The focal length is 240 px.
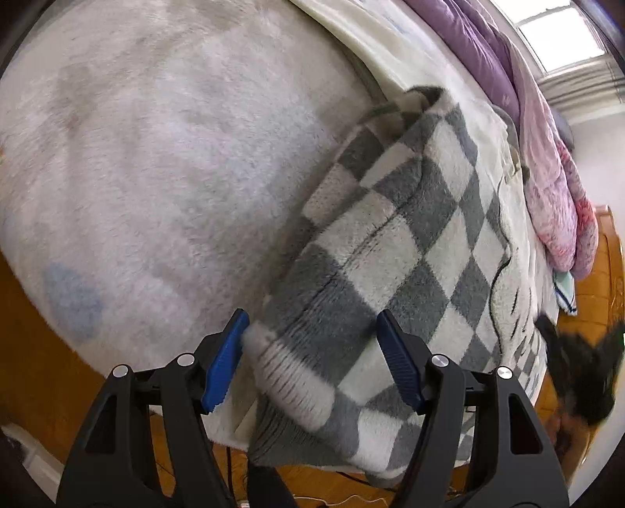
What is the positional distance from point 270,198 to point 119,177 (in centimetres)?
12.0

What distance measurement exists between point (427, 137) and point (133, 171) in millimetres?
211

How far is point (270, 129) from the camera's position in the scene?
0.18 meters

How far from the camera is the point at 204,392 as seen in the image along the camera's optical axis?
0.07m

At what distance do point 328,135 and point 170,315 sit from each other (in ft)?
0.64

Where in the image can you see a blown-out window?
(563, 39)

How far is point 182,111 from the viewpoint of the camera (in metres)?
0.15

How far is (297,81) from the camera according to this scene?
18.8 cm

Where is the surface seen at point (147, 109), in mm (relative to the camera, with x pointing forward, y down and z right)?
(132, -115, -133)

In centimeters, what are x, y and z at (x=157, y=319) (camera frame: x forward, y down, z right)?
(13.7, 4.6, -10.8)

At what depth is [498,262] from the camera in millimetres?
192

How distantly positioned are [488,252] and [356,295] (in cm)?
15.7

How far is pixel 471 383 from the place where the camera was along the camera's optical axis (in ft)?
0.22

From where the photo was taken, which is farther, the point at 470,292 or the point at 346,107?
the point at 346,107

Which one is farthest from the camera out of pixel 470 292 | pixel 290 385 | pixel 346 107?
pixel 346 107

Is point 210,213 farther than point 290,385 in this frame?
Yes

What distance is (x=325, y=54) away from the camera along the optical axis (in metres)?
0.20

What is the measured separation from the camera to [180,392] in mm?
58
